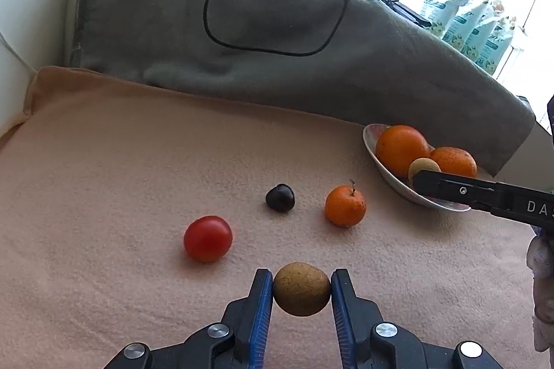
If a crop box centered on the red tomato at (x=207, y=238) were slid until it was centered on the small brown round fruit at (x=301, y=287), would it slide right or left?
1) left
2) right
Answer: 2
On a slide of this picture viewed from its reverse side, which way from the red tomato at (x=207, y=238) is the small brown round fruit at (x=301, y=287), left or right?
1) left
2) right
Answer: 1
